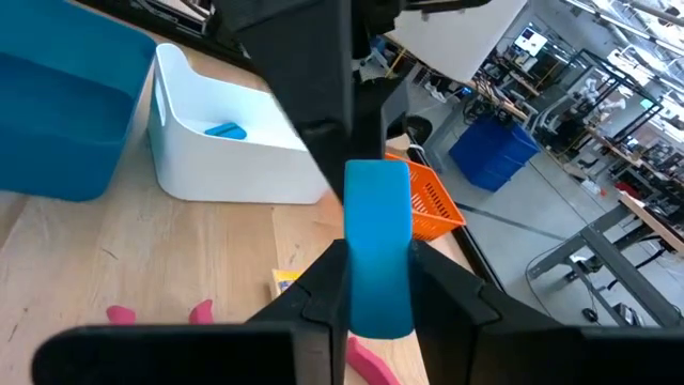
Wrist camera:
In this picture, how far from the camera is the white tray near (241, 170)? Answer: Around 1.0 feet.
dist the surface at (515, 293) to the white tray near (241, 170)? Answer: ~7.9 feet
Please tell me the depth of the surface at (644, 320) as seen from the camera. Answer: The depth is 7.4 feet.
